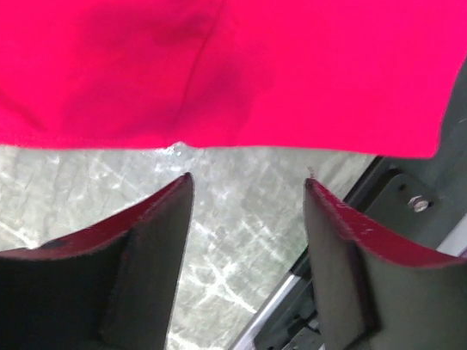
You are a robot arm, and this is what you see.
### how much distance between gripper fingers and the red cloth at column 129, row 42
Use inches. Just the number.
3.5

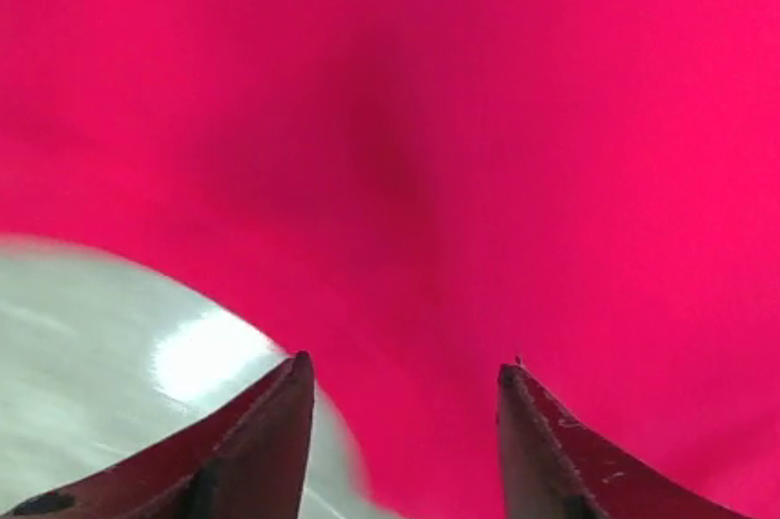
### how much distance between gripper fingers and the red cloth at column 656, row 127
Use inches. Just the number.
4.5

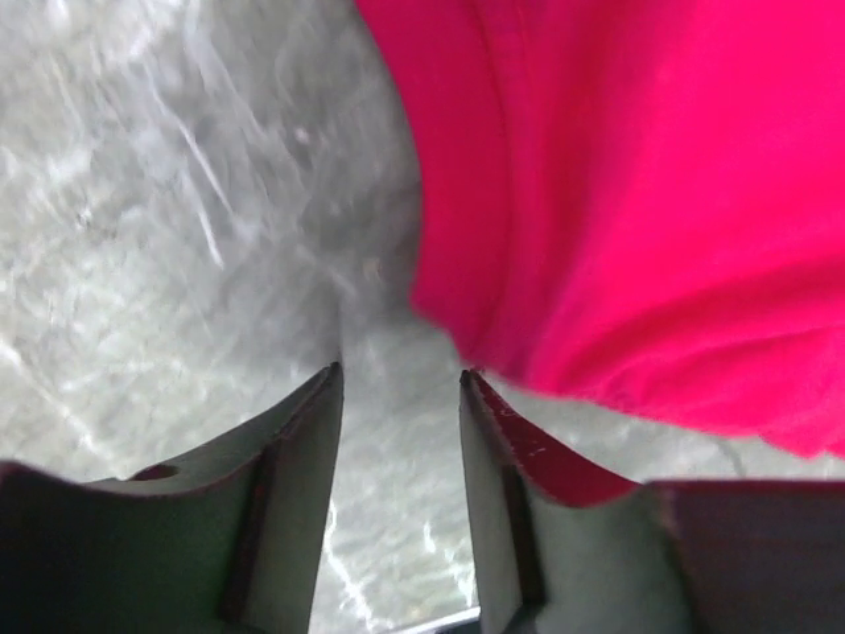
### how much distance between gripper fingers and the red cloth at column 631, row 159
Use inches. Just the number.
3.3

